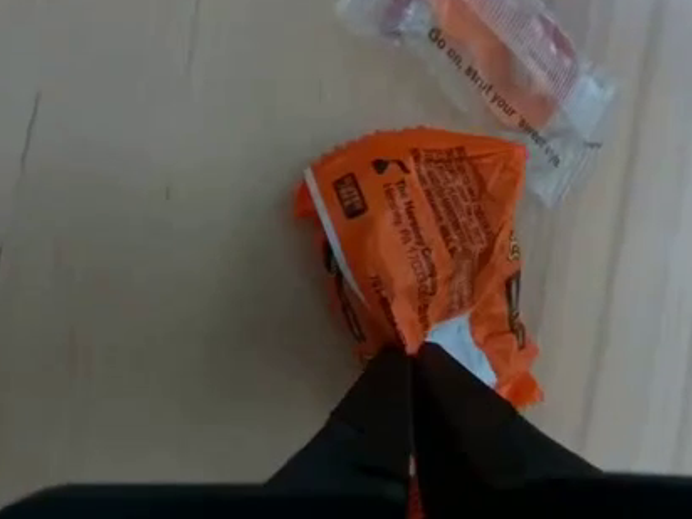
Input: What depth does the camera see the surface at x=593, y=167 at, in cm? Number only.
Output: 14.8
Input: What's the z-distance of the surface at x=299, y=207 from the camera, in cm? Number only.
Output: 11.3
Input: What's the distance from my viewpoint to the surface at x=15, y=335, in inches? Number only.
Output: 3.8
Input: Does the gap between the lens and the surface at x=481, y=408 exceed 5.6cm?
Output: yes
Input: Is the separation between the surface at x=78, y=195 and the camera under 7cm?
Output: no
